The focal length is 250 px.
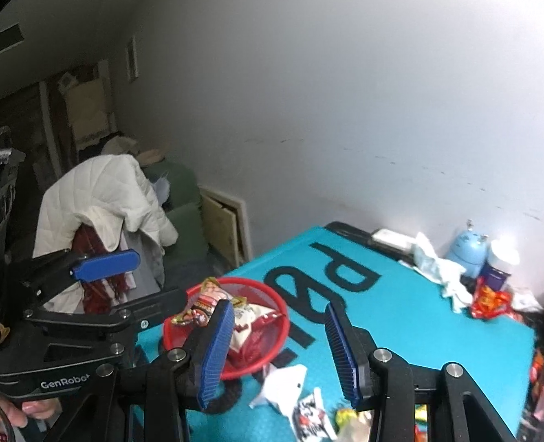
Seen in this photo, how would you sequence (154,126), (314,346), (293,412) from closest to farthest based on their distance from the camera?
(293,412) → (314,346) → (154,126)

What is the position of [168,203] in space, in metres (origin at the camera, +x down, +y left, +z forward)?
(-0.093, 0.514, 1.172)

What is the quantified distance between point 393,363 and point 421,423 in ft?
0.908

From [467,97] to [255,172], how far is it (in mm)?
706

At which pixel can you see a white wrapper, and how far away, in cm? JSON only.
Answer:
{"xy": [285, 382], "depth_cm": 25.7}

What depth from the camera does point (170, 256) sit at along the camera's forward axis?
112.4cm

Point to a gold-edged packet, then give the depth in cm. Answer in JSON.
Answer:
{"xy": [203, 301], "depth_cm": 33.2}

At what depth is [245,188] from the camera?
0.969 meters

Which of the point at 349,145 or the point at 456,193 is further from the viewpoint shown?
the point at 349,145

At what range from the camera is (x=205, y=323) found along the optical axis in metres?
0.316

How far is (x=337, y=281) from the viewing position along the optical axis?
17.69 inches

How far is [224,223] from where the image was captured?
1117 mm

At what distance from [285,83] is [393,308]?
624mm

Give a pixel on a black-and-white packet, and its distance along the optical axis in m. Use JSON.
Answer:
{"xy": [311, 419], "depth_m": 0.212}

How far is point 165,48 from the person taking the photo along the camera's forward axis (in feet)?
3.466

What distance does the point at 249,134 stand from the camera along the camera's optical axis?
0.832 m

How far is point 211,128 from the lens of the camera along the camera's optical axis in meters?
0.998

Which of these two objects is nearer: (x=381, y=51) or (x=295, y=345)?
(x=295, y=345)

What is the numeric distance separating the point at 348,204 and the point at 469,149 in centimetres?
34.7

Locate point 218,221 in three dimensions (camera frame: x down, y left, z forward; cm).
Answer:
(-0.2, 24.8, 115.0)
